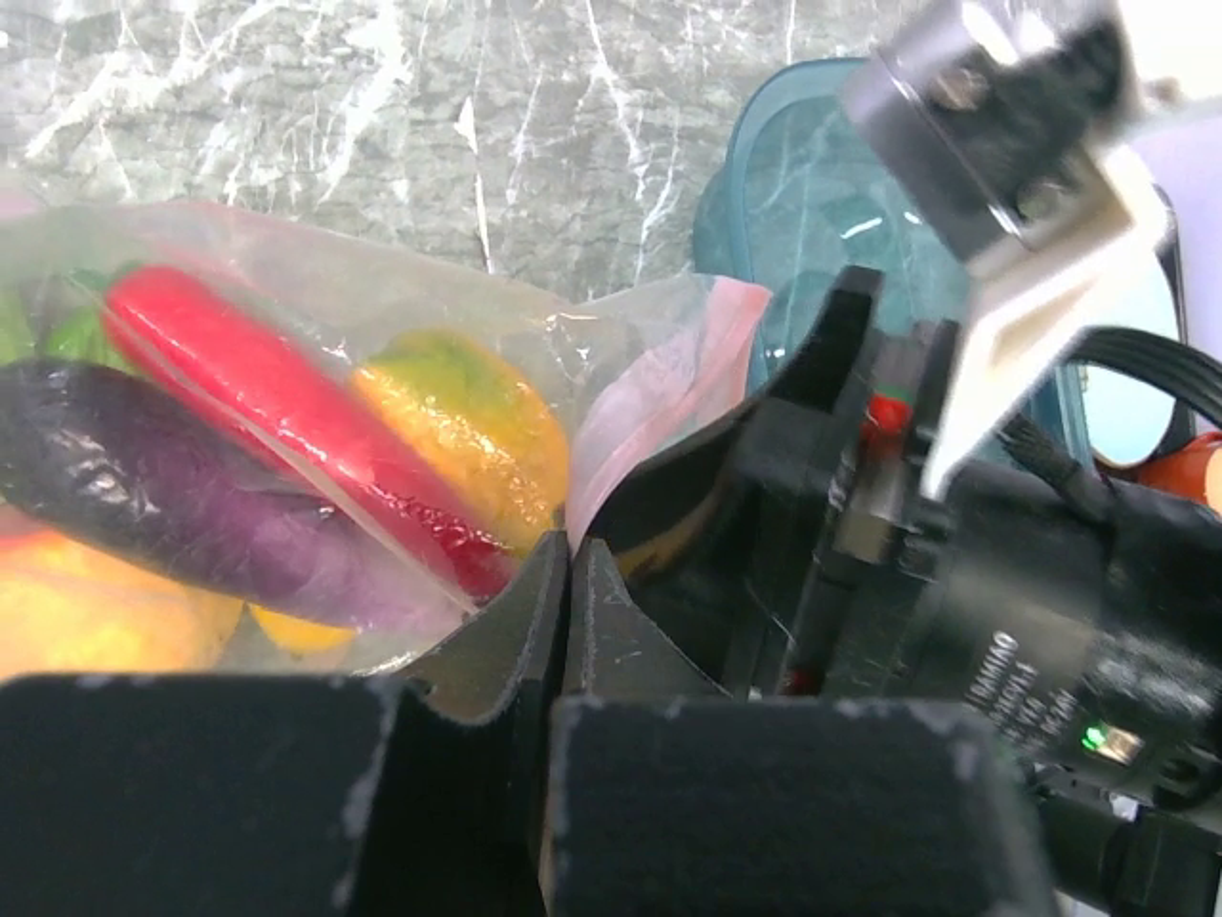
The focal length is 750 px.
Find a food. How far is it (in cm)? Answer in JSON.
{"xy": [461, 405], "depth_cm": 23.3}
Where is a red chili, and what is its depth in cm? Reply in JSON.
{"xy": [214, 358], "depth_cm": 20.6}
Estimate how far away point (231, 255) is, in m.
0.302
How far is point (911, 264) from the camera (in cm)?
50.4
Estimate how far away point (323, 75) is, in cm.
32.5
